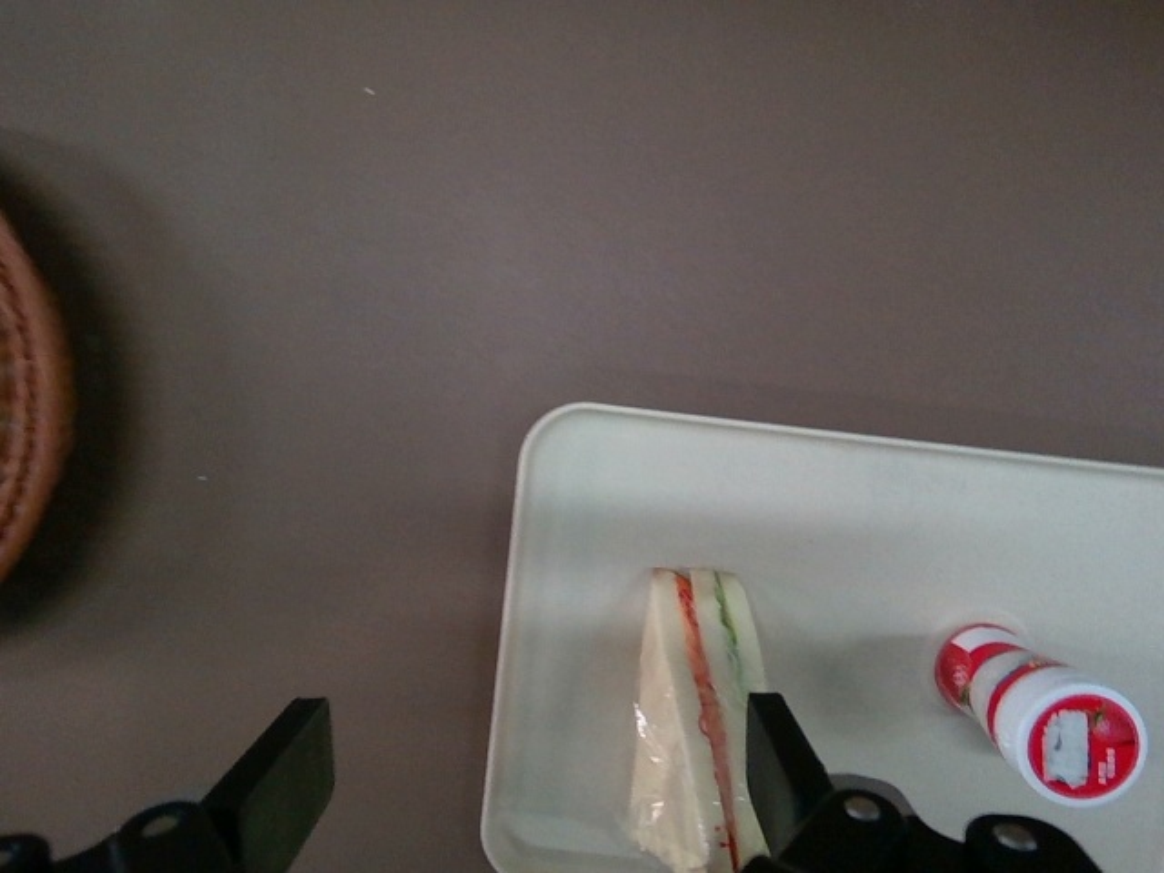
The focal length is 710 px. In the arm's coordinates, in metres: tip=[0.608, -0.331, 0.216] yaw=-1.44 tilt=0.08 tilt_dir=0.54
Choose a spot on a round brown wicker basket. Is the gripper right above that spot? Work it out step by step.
Round brown wicker basket: pixel (33, 362)
Spot straight below the gripper: (574, 508)
Error right in the picture ~ -0.242 m
Error up in the picture ~ 0.078 m
Picture right, in the arm's axes = (cos(yaw), sin(yaw)) = (cos(-1.44), sin(-1.44)) = (0.130, -0.991)
Picture up, in the arm's axes = (-sin(yaw), cos(yaw)) = (0.991, 0.130)
Move = error right * picture right + error up * picture up = -0.242 * (0.130, -0.991) + 0.078 * (0.991, 0.130) = (0.046, 0.250) m
Goal = tip + move = (0.608, -0.331) + (0.046, 0.250) = (0.654, -0.081) m
Length of the move = sqrt(0.046**2 + 0.250**2) = 0.254 m
Lined up (within 0.02 m)? 0.254 >= 0.02, so no
